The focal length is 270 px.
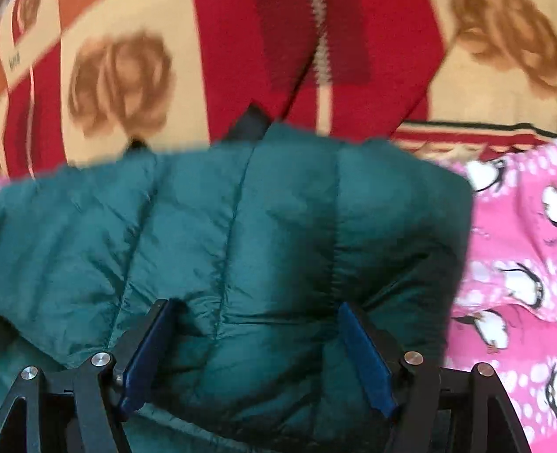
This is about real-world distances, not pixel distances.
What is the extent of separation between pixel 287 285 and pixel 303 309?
13 mm

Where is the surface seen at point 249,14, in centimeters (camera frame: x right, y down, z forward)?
(-2.4, -22.0, 21.6)

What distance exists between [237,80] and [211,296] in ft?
0.72

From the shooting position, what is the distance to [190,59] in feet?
0.80

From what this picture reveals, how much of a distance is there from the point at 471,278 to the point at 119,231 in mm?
237

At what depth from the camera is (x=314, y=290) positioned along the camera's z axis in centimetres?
11.8

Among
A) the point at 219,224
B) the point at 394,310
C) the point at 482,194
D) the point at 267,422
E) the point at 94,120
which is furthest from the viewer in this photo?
the point at 94,120

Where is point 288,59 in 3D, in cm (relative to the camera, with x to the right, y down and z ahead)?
(1.4, -16.4, 22.9)

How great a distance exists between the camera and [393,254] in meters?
0.12

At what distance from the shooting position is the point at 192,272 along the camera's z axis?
0.407 ft

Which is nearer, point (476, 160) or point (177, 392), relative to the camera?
point (177, 392)

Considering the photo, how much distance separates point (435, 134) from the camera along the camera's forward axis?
0.736ft

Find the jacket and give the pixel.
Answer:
(241, 230)

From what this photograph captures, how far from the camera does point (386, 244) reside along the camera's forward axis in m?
0.12

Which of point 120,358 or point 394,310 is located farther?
point 394,310

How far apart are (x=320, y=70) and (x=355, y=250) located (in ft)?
0.63

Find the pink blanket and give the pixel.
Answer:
[535,274]

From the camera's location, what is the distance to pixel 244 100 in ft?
0.82

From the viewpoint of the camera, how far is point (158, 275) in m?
0.13
